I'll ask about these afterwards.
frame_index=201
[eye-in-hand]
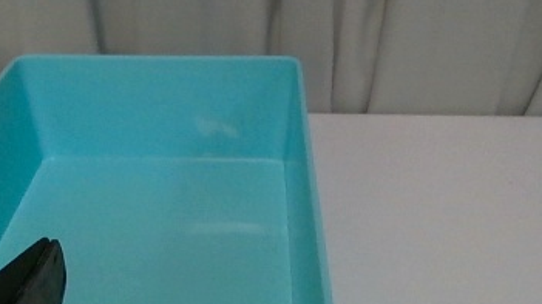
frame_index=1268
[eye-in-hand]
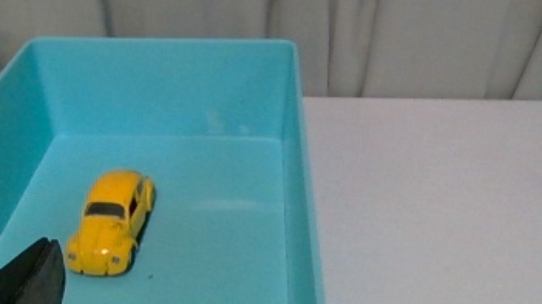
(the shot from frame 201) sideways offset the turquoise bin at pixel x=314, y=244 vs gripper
The arm's lateral step to align the jaws with the turquoise bin at pixel x=314, y=244 is 3 centimetres right.
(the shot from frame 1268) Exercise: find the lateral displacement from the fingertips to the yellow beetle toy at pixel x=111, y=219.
The left/right gap between the gripper fingers and the yellow beetle toy at pixel x=111, y=219 measures 10 centimetres left.
